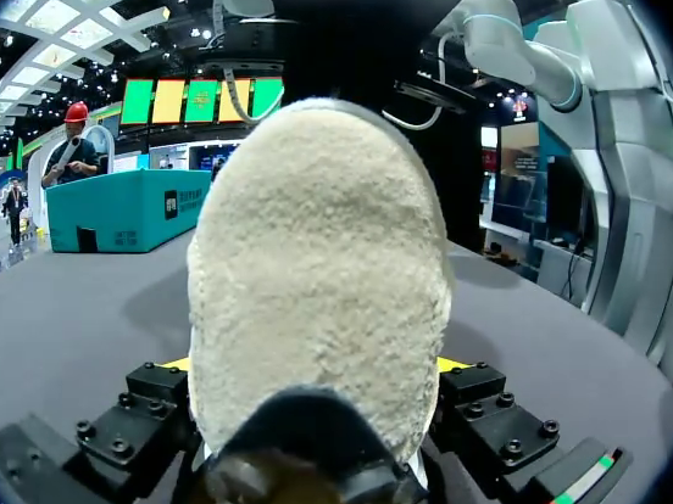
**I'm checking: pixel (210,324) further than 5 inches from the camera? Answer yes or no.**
No.

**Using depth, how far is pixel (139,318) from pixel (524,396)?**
11.7 inches.

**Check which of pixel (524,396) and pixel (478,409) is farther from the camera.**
Pixel (524,396).

